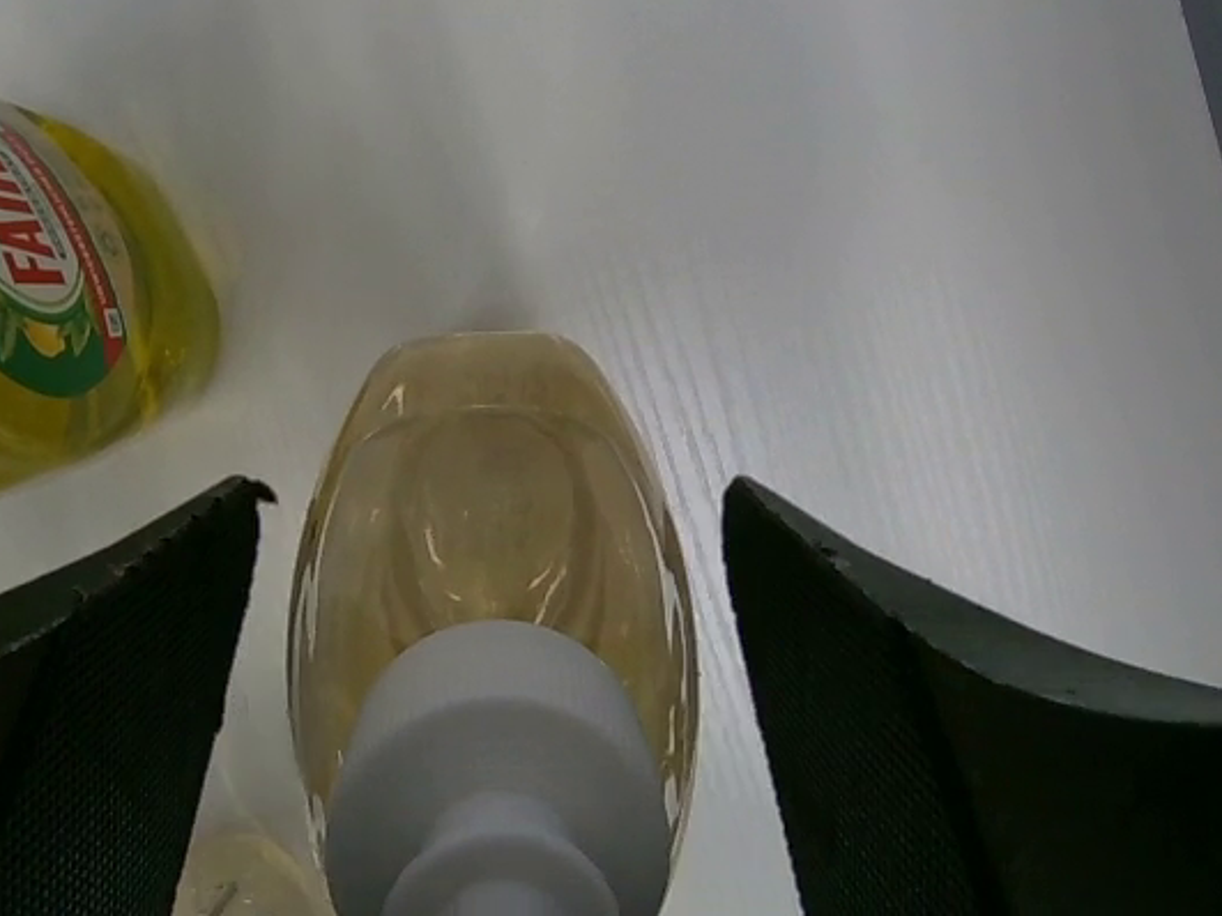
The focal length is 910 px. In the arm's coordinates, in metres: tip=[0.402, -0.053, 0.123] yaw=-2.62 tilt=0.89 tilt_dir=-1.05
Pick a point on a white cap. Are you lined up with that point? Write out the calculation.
White cap: at (500, 783)
Spot straight below the gripper: (486, 493)
Offset right in the image ≈ 0.002 m
Offset up in the image ≈ -0.015 m
Image right, in the arm's axes = (cos(yaw), sin(yaw)) = (cos(-2.62), sin(-2.62)) = (-0.867, -0.498)
Image up, in the arm's axes = (-sin(yaw), cos(yaw)) = (0.498, -0.867)
Move = offset right × image right + offset up × image up = 0.002 × (-0.867, -0.498) + (-0.015) × (0.498, -0.867) = (-0.009, 0.012) m
Goal = tip + move = (0.402, -0.053) + (-0.009, 0.012) = (0.393, -0.041) m
Length of the move = √((-0.009)² + 0.012²) = 0.015 m
Lined up (within 0.02 m)? 0.015 < 0.02, so yes
